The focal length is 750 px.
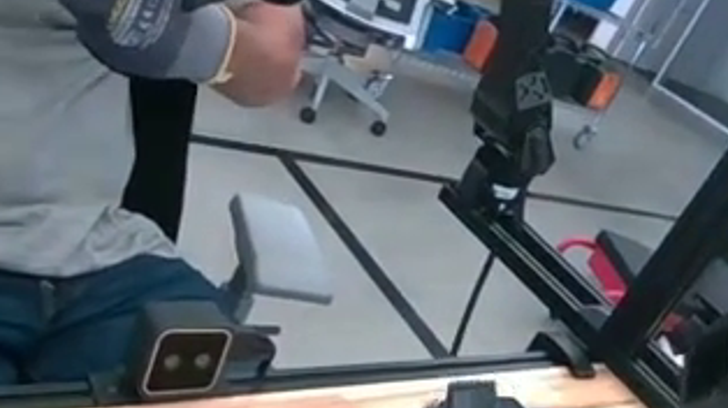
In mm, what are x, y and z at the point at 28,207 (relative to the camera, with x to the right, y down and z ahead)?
(-291, 5, 673)

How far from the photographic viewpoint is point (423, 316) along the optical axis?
2167 millimetres

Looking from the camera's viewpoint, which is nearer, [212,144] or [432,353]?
[432,353]

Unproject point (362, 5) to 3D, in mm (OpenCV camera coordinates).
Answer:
(1, -766, 3069)

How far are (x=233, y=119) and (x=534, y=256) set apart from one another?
2.22 meters

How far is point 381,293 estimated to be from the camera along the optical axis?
2.19 m

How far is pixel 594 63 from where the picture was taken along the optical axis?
4297mm

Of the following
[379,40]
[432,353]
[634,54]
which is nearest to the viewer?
[432,353]

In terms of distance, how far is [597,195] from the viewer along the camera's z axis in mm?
3640

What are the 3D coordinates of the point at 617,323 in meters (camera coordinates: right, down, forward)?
(0.231, 0.108, 0.665)

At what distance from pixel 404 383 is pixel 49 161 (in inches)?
14.79

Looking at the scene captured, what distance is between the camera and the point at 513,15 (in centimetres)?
78.2

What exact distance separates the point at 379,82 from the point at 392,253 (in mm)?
1480

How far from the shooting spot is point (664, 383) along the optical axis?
2.132ft

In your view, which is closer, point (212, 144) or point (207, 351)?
point (207, 351)

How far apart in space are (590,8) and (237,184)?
2.64 meters

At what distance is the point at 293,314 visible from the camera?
6.362ft

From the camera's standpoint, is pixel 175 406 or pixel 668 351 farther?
pixel 668 351

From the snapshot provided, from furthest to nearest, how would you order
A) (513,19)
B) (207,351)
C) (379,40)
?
(379,40) > (513,19) > (207,351)

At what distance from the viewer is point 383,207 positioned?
8.966 ft

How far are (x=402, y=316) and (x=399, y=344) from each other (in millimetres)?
148

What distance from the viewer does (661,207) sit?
12.801 ft

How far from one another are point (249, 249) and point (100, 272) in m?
0.14
